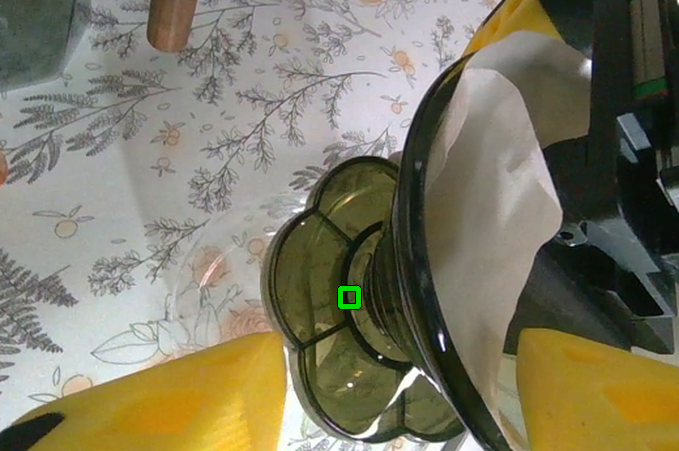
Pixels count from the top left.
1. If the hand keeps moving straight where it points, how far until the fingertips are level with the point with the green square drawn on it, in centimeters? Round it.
6cm.
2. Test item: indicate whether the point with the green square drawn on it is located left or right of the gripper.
Left.
